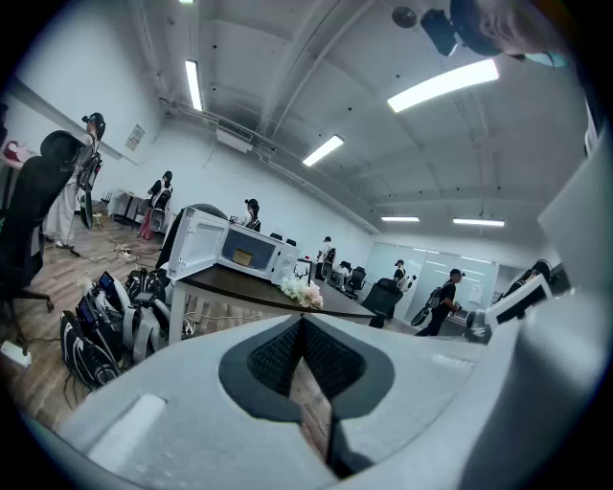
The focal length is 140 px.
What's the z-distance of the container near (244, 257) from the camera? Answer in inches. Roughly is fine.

From the lens, the container near (244, 257) is about 32 inches away.

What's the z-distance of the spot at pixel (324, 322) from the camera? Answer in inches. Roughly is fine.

From the lens, the spot at pixel (324, 322) is about 4 inches away.

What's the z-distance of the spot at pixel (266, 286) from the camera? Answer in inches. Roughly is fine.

From the lens, the spot at pixel (266, 286) is about 30 inches away.

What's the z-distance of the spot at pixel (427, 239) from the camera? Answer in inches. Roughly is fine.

From the lens, the spot at pixel (427, 239) is about 159 inches away.

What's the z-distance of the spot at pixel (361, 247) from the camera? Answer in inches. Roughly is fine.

From the lens, the spot at pixel (361, 247) is about 221 inches away.

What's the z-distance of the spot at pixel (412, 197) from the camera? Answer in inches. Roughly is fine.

From the lens, the spot at pixel (412, 197) is about 152 inches away.

